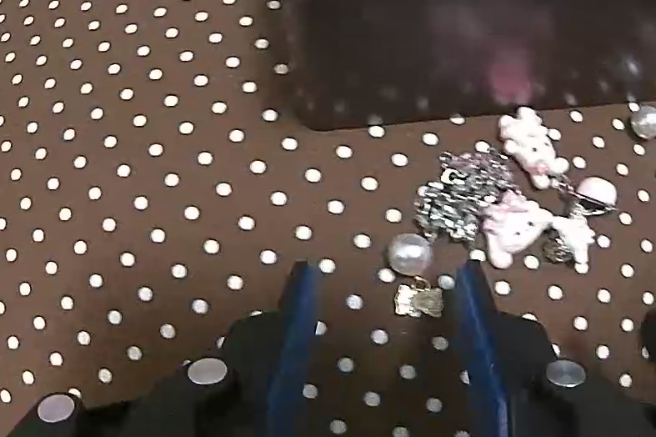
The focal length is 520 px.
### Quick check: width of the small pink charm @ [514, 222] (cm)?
2.0 cm

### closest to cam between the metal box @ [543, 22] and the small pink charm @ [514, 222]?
the metal box

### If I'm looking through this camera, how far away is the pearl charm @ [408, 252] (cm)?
13.9 cm

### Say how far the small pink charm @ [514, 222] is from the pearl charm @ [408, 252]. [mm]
32 mm

